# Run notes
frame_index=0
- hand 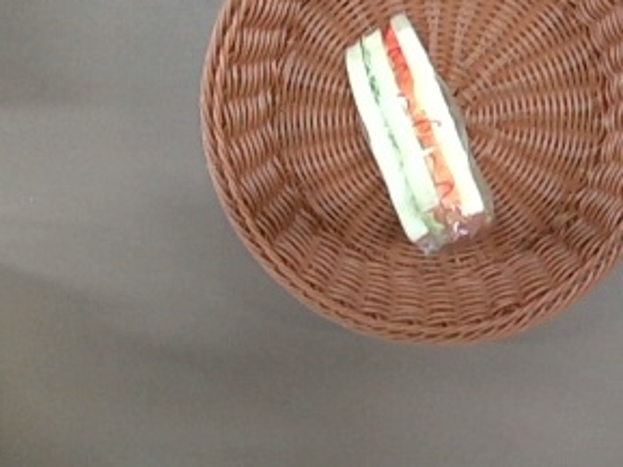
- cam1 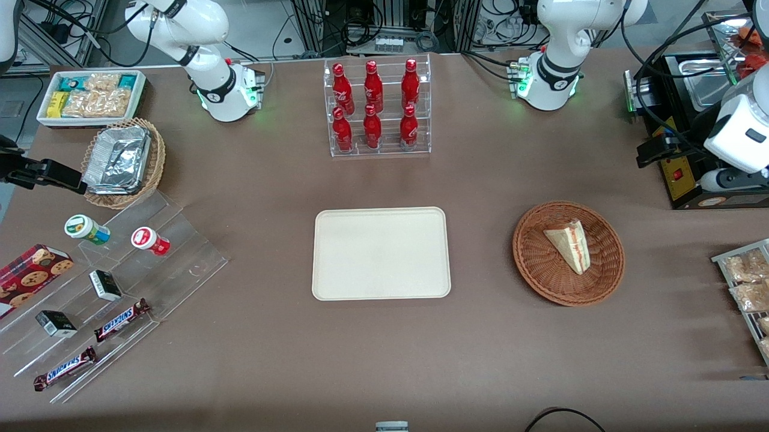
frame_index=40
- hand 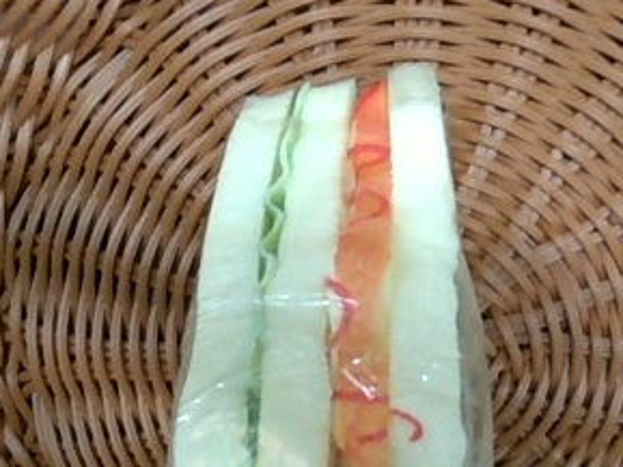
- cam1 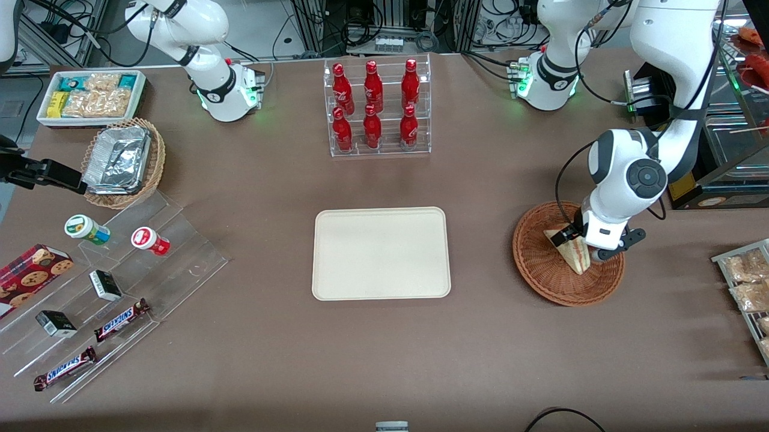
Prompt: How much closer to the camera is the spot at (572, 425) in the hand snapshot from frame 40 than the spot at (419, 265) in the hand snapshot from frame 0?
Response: 14.7 inches

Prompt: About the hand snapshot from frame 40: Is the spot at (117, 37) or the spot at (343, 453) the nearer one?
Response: the spot at (343, 453)

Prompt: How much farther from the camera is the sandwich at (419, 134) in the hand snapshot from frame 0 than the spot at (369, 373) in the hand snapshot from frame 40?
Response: 13.4 inches

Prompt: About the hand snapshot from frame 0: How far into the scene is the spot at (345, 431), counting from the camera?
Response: 25.2 inches

